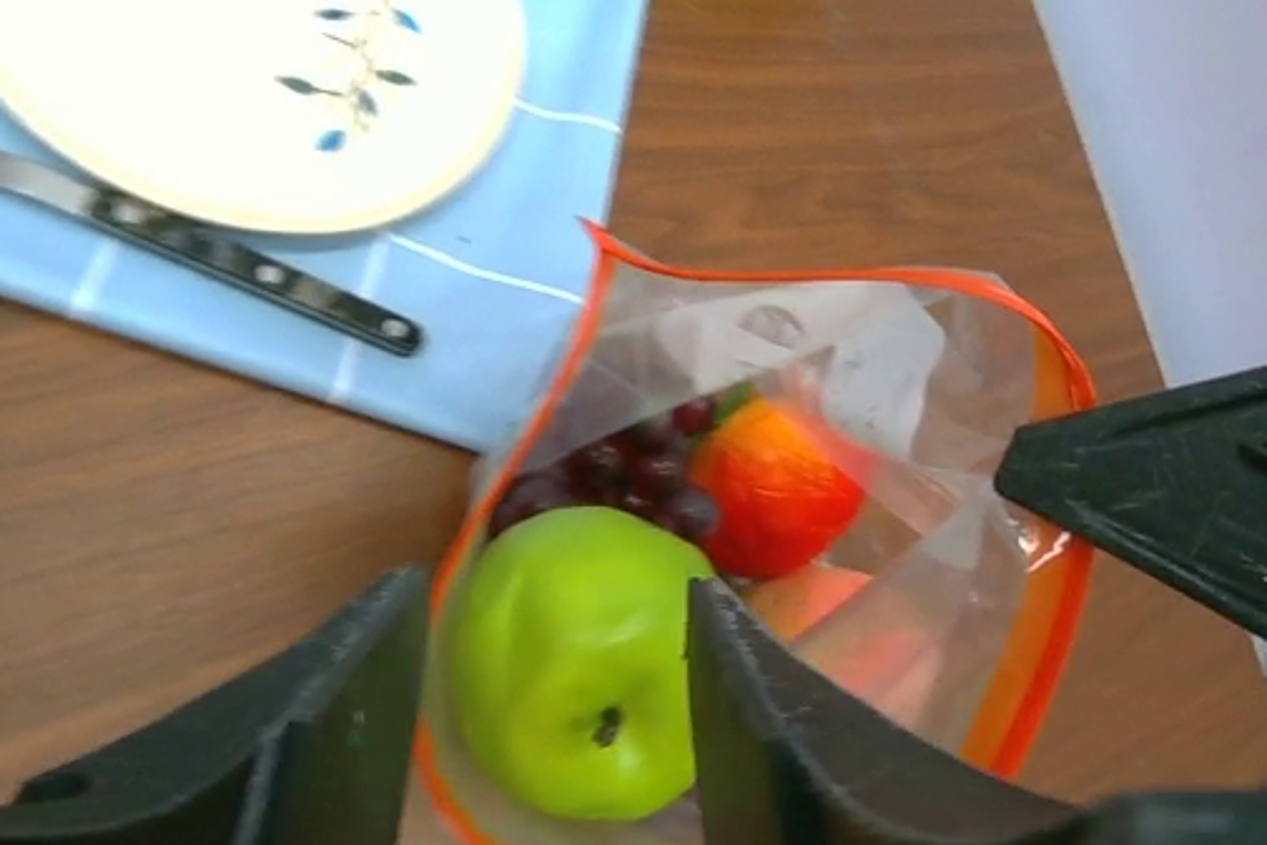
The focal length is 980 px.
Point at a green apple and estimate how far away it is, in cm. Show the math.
Pixel: (568, 650)
Endpoints: (561, 817), (587, 507)
Apparent span = √((587 − 561)² + (817 − 507)²) = 311 px
Real span ≈ 7.6 cm
Distance = focal length × real span ÷ apparent span = 980 × 7.6 ÷ 311 = 23.9 cm
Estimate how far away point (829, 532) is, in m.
0.351
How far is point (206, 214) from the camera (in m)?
0.319
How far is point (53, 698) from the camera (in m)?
0.280
